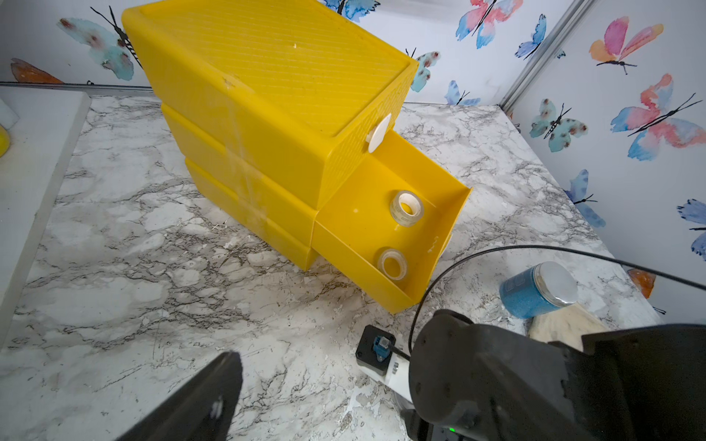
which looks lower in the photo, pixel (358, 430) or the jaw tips pixel (358, 430)
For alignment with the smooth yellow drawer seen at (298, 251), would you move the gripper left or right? left
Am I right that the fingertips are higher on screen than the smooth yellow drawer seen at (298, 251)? no
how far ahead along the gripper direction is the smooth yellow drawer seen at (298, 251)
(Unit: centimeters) 20.6
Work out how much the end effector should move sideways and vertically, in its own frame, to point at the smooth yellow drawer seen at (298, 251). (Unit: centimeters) left: 7.4, then down: 8.5
